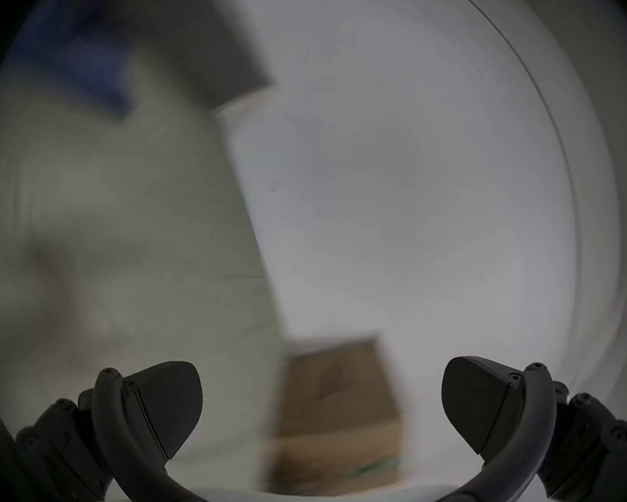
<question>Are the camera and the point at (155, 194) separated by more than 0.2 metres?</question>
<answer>Yes.</answer>
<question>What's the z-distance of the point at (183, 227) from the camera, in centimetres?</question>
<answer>About 49.4 centimetres.</answer>
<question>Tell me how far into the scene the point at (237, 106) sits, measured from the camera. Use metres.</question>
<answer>1.060 metres, roughly.</answer>
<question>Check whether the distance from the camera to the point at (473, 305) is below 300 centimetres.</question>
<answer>Yes.</answer>
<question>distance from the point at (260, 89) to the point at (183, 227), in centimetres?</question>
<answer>It's about 97.2 centimetres.</answer>
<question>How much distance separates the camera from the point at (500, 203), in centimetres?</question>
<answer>The depth is 102.7 centimetres.</answer>
